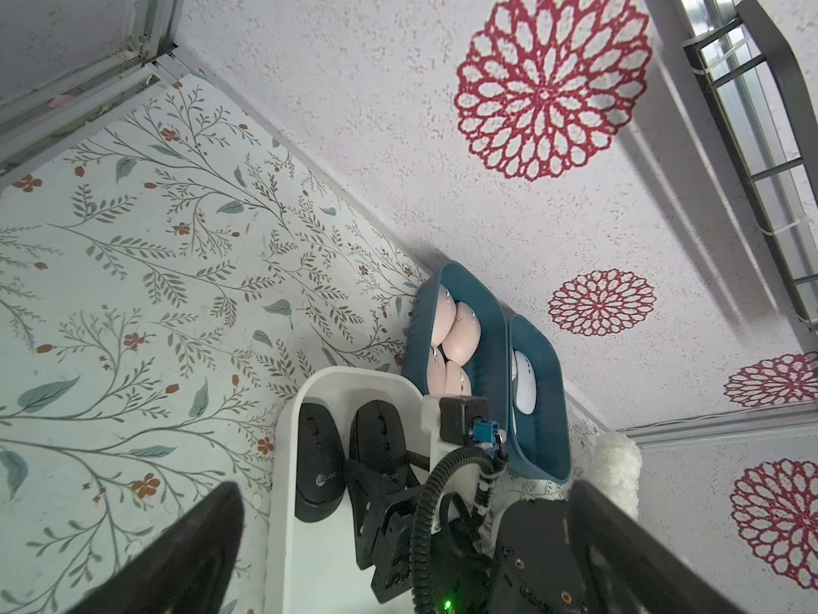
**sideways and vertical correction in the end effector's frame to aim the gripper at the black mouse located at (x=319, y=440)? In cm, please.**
8.5 cm left, then 16.4 cm down

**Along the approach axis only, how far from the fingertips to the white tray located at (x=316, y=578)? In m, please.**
Around 0.106 m

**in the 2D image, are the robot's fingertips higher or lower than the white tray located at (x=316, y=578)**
Higher

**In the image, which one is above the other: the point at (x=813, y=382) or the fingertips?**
The point at (x=813, y=382)

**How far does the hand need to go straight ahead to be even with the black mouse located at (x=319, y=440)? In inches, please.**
Around 6.7 in

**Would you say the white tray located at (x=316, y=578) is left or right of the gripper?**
Left

